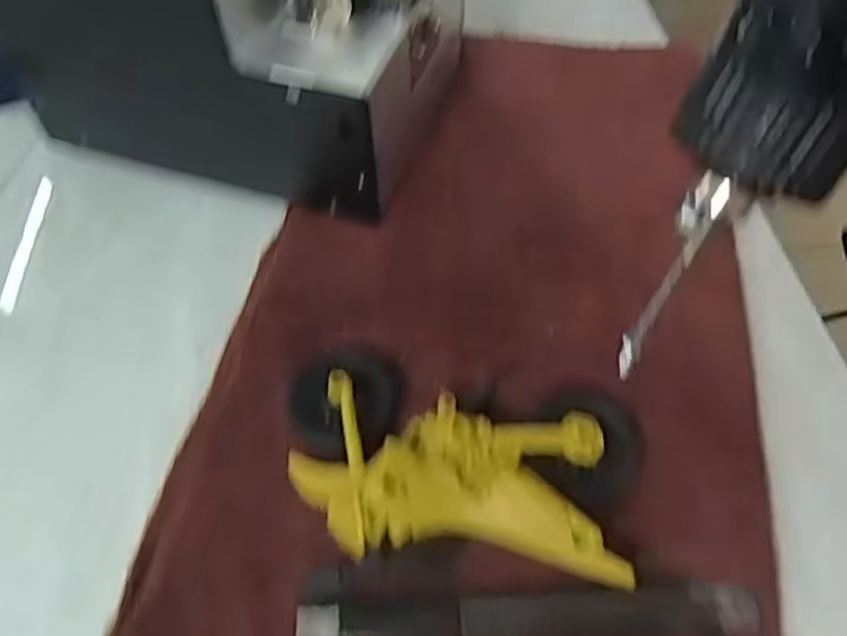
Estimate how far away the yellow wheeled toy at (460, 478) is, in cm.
23.4
